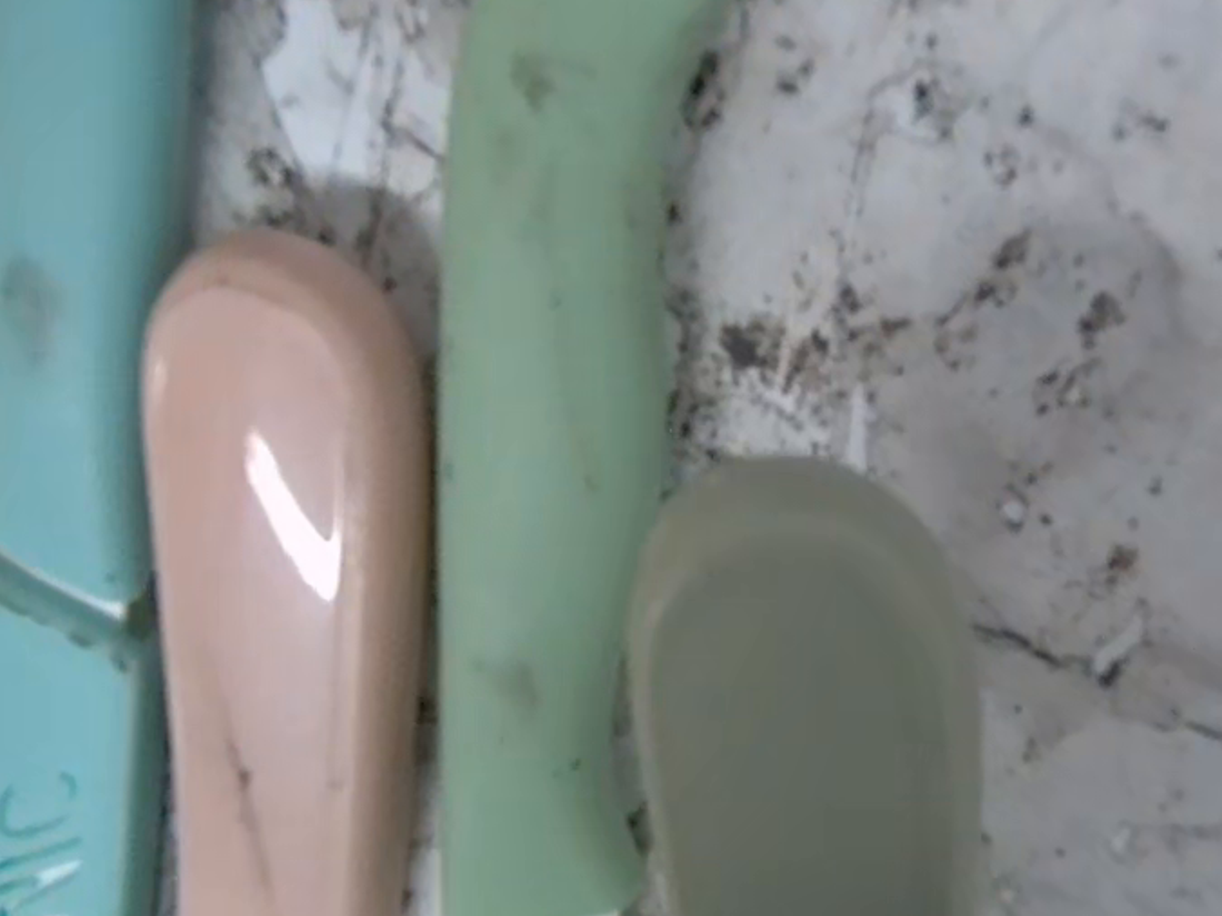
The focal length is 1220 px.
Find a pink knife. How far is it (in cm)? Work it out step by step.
Position in the image: (285, 728)
Edges: (170, 766), (415, 764)
Apparent size = √((415 − 170)² + (766 − 764)²) = 245 px
True size ≈ 2.1 cm
Depth = focal length × true size ÷ apparent size = 1220 × 2.1 ÷ 245 = 10.5 cm
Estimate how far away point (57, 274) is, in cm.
9.9
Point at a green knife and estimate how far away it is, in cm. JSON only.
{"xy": [565, 357], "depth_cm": 9.6}
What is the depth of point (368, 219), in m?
0.105
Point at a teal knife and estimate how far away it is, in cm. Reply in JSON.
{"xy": [67, 167], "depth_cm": 9.7}
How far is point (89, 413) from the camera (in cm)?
10.2
